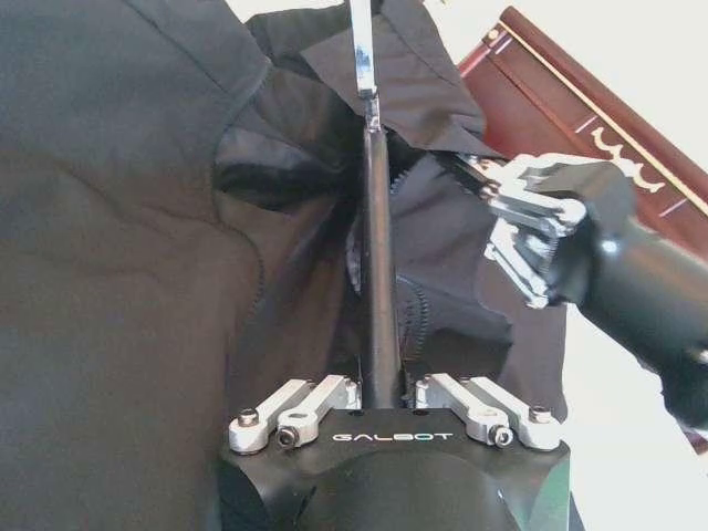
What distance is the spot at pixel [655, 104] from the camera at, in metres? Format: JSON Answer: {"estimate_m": 1.676}
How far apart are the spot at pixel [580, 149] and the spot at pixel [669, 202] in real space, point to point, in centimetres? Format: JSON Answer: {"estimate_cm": 40.2}
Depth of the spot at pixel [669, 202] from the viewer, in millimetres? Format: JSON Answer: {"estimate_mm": 1531}
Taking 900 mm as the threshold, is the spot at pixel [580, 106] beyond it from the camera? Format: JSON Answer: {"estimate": true}
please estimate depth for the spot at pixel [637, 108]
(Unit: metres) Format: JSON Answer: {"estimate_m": 1.707}
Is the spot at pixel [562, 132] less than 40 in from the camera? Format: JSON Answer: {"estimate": false}
